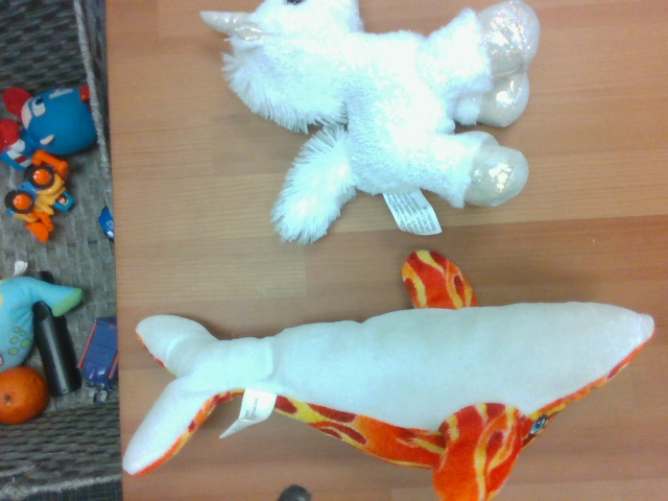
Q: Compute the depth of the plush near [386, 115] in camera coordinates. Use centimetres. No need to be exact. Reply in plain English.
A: The plush near [386, 115] has a depth from the camera of 38 centimeters.
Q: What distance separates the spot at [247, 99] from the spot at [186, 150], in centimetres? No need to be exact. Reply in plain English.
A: The spot at [247, 99] and the spot at [186, 150] sit about 6 centimeters from each other.
